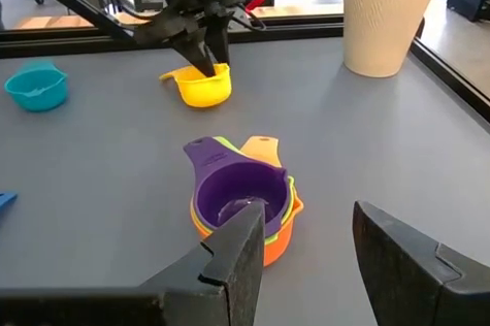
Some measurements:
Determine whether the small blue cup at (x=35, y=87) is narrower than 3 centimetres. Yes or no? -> no
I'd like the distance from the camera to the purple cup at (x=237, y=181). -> 29.5 centimetres
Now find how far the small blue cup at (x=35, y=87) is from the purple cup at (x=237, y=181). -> 37.7 centimetres
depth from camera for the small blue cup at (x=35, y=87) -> 47.2 centimetres
